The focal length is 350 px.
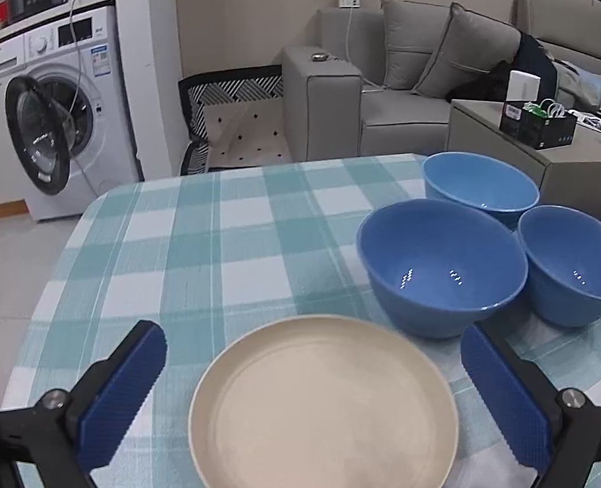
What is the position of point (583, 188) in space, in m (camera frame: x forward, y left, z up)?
(0.620, -0.659, 0.119)

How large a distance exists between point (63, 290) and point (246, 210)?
0.297 metres

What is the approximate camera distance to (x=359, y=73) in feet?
3.327

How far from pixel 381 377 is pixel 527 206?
264mm

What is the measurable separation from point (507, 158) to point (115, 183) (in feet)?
4.570

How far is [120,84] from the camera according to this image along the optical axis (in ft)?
3.653

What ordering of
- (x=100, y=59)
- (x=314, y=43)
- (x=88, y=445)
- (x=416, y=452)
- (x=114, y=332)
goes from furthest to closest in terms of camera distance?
(x=314, y=43), (x=100, y=59), (x=114, y=332), (x=416, y=452), (x=88, y=445)

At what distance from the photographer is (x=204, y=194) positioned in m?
0.574

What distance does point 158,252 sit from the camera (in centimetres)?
45.8

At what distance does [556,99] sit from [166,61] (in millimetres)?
1686

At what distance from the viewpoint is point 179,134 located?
154.8 centimetres

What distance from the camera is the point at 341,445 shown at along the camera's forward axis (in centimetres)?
24.8

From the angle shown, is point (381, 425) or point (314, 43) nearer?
point (381, 425)

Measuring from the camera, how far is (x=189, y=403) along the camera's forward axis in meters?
0.284

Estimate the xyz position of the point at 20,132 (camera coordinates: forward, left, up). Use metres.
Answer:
(1.042, 1.147, 0.425)

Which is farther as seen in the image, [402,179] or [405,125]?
[405,125]

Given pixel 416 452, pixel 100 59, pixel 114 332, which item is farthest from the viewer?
pixel 100 59

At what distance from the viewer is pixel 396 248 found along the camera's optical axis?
1.240 feet

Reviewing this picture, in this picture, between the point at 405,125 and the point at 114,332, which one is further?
the point at 405,125

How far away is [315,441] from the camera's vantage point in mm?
251

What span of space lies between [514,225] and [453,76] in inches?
46.78

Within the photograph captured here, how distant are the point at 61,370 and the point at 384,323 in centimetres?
35.3

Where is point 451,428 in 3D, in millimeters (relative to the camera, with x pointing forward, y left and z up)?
(223, -112, -141)
